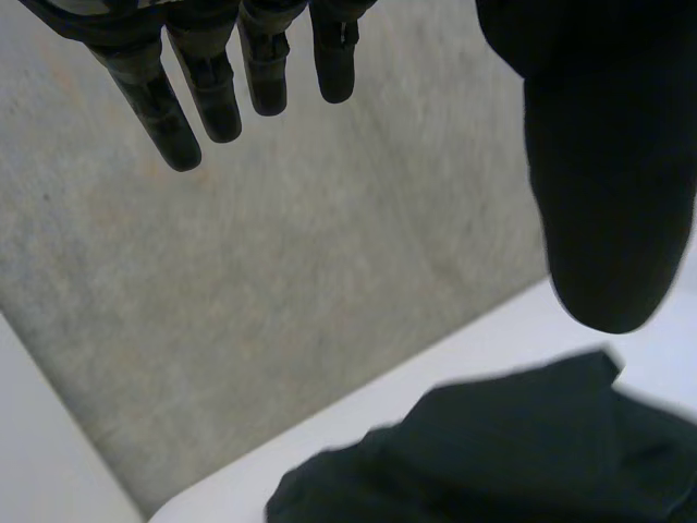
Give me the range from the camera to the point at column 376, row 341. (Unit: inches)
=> In camera coordinates, the point at column 376, row 341 has a depth of 27.6 inches.
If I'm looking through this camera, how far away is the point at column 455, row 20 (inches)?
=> The point at column 455, row 20 sits 26.6 inches from the camera.
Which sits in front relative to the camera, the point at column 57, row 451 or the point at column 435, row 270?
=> Between the point at column 57, row 451 and the point at column 435, row 270, the one closer to the camera is the point at column 57, row 451.
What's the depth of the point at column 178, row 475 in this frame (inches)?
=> The point at column 178, row 475 has a depth from the camera of 25.6 inches.
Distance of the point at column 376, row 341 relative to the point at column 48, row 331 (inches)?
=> The segment joining the point at column 48, row 331 and the point at column 376, row 341 has a length of 18.8 inches.
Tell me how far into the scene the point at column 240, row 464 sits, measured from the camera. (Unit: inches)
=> The distance between the camera and the point at column 240, row 464 comes out to 25.6 inches.
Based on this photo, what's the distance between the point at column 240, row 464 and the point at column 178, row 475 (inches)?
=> The actual distance between the point at column 240, row 464 and the point at column 178, row 475 is close to 3.8 inches.
